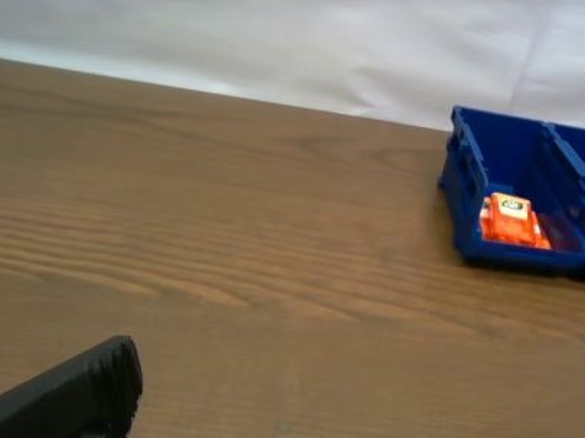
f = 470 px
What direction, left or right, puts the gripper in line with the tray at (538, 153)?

Right

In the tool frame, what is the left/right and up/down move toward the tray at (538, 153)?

Right: 158 millimetres, down: 96 millimetres

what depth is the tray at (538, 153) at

467 millimetres

